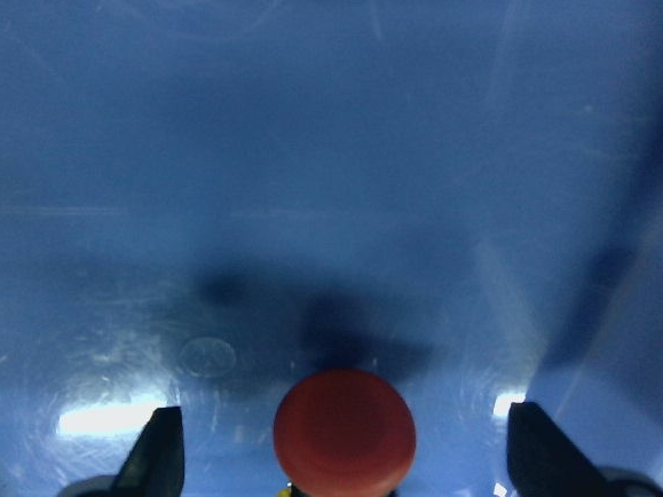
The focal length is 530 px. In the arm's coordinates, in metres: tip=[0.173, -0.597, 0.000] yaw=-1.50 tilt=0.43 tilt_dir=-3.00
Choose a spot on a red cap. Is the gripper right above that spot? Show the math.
Red cap: pixel (344, 425)
Where the gripper would land: (338, 394)
Offset right in the image ≈ -0.001 m
Offset up in the image ≈ 0.013 m, ignoring height (the point only appears below the landing spot because of the viewpoint)
Image right, in the arm's axes = (cos(yaw), sin(yaw)) = (cos(-1.50), sin(-1.50)) = (0.071, -0.997)
Image up, in the arm's axes = (-sin(yaw), cos(yaw)) = (0.997, 0.071)
Move = offset right × image right + offset up × image up = -0.001 × (0.071, -0.997) + 0.013 × (0.997, 0.071) = (0.013, 0.002) m
New position = tip + move = (0.173, -0.597) + (0.013, 0.002) = (0.186, -0.595) m
Length of the move = √(0.013² + 0.002²) = 0.013 m
Lined up (within 0.02 m)? 0.013 < 0.02, so yes
